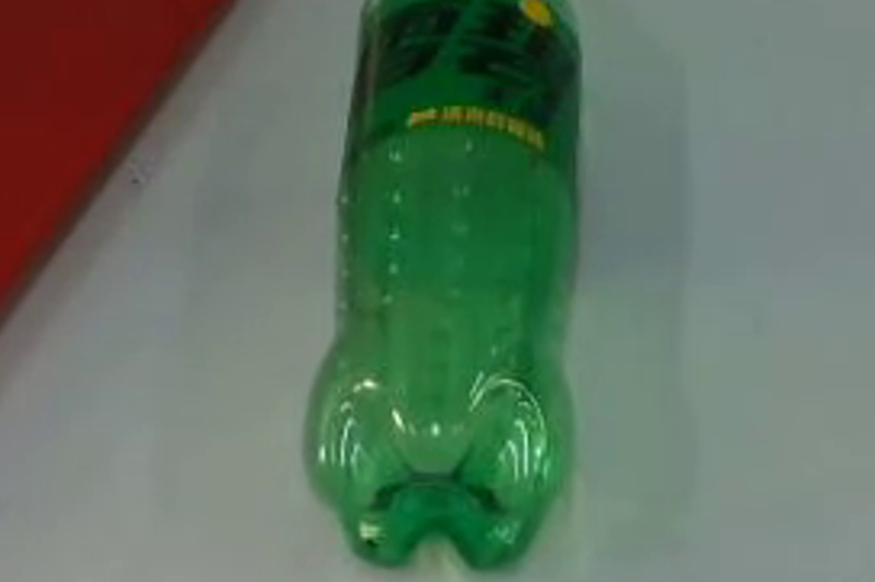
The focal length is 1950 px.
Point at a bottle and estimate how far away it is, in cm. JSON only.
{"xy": [442, 419], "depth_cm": 44.1}
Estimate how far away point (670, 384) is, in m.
0.504
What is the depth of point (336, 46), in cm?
59.3
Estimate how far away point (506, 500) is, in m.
0.447
